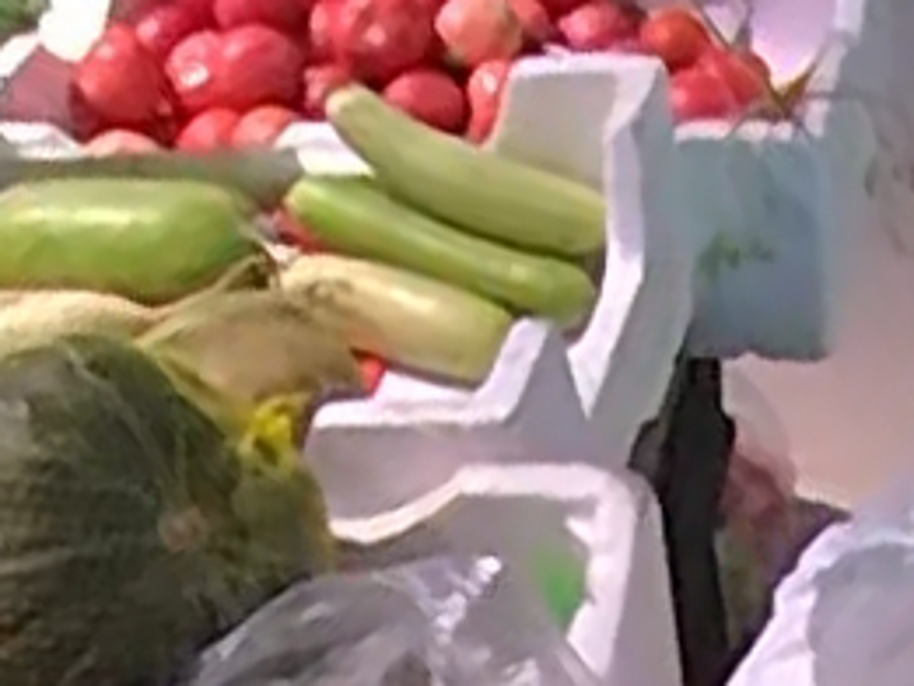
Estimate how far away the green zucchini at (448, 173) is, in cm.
128.9
